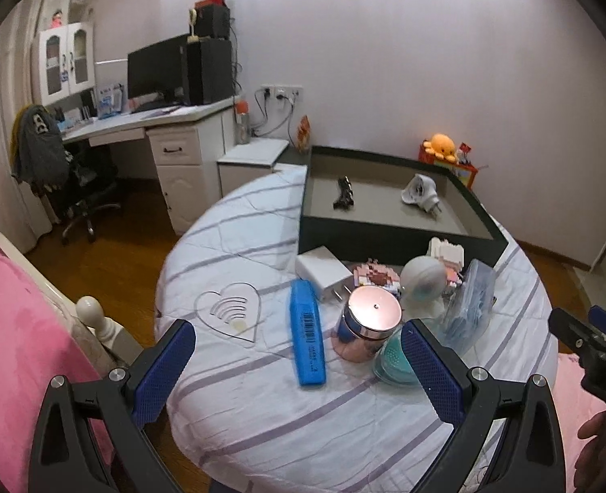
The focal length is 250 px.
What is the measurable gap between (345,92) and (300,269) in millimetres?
1316

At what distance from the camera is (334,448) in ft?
0.438

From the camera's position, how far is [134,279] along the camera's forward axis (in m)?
1.087

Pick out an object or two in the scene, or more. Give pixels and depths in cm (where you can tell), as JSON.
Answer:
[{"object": "white plug adapter", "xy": [323, 273], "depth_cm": 24.2}, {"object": "blue rectangular case", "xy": [306, 331], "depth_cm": 19.8}, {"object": "black hair clip", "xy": [344, 191], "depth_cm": 38.1}, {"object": "clear heart-shaped plaque", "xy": [230, 309]}, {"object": "striped quilted tabletop", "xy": [302, 420], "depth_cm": 15.0}, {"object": "white wall plug", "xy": [419, 191], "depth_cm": 37.7}]

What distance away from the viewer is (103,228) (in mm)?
1371

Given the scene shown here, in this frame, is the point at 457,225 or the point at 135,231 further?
the point at 135,231

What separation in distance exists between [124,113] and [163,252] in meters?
1.126

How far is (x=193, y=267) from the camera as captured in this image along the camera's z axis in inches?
10.06

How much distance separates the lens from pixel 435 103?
1111mm

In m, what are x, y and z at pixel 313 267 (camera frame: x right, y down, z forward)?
(0.011, 0.021, 0.246)

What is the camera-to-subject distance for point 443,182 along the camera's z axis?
1.400 feet

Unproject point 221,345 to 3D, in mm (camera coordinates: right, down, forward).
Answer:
(-70, 85, 193)

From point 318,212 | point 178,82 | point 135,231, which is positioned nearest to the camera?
point 318,212

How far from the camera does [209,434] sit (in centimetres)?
14.0

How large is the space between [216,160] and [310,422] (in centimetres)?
127.3

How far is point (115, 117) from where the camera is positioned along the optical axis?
1.198 meters

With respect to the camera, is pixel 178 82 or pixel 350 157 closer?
pixel 350 157

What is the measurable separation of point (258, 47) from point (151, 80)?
27.53 inches
